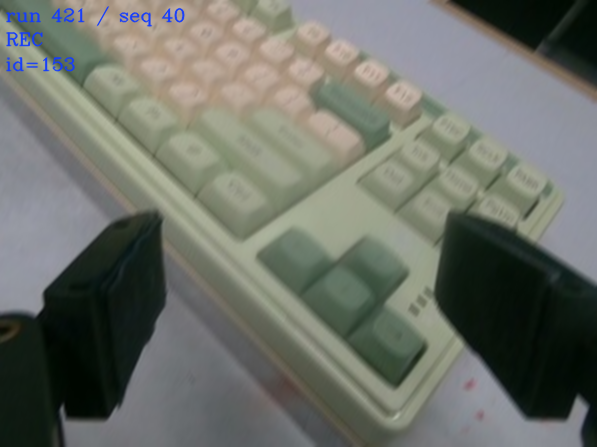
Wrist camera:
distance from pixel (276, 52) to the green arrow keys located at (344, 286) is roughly 123 mm
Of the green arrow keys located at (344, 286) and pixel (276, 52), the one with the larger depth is pixel (276, 52).
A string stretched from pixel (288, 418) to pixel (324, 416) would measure 11 mm.
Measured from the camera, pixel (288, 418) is 133 mm away.
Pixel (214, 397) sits 130 mm from the camera.
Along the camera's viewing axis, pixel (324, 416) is 133 mm out.
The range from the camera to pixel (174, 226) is 144 mm.
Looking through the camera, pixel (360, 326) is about 132 mm away.
